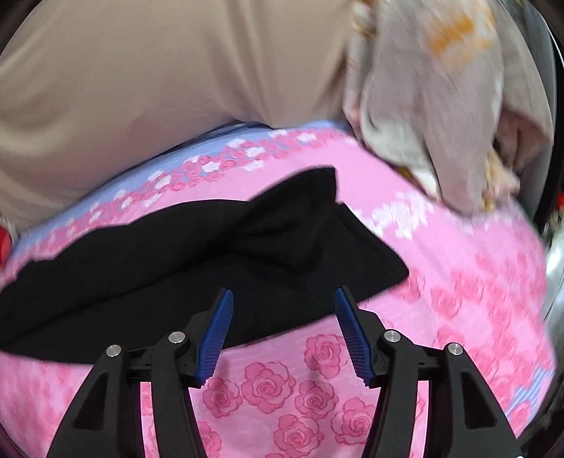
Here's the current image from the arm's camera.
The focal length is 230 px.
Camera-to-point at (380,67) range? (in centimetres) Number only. 29
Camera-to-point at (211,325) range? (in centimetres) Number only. 8
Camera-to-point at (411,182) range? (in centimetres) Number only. 33
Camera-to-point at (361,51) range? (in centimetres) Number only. 30
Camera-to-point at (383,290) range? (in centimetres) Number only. 18
